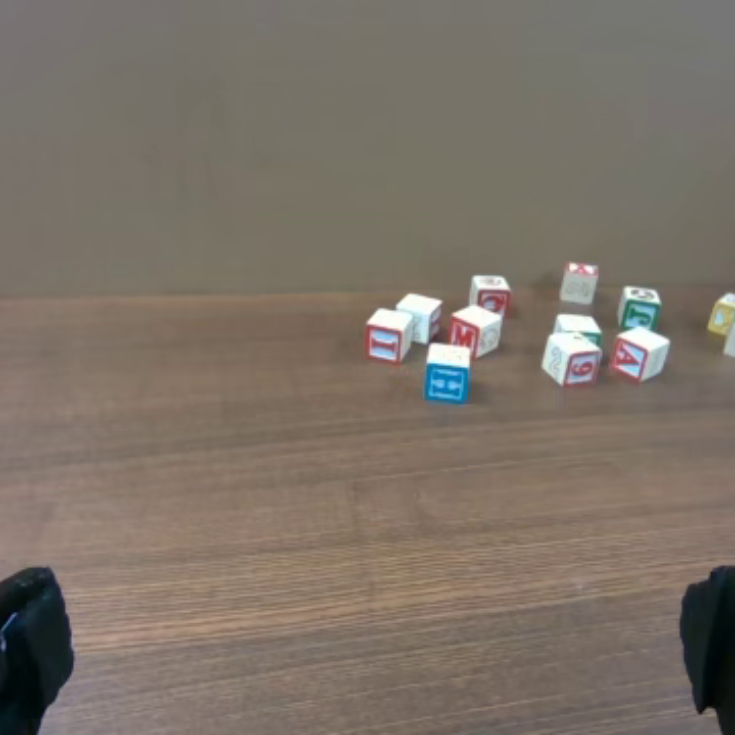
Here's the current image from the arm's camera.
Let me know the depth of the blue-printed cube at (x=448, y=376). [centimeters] Roughly 46.1 centimeters
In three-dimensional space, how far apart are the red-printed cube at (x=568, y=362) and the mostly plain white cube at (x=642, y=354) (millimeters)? Roughly 61 millimeters
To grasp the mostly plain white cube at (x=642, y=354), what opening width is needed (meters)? Roughly 0.041 meters
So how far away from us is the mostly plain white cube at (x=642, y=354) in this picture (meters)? Roughly 0.506 meters
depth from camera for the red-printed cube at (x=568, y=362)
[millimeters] Roughly 496 millimeters
